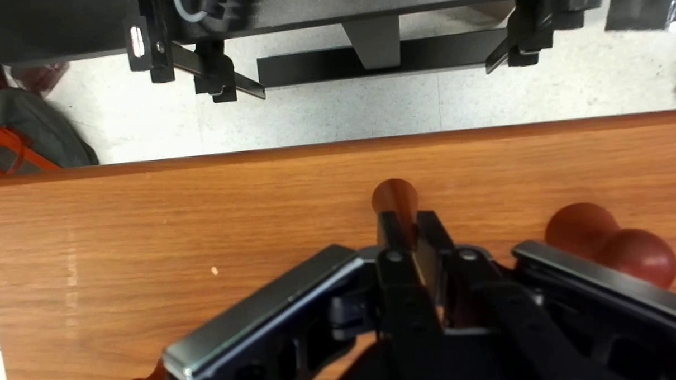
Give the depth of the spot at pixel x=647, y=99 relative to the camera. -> About 88.5 cm.
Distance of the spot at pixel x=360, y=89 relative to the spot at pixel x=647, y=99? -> About 63.1 cm.
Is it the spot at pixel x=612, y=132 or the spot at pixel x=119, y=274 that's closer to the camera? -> The spot at pixel x=612, y=132.
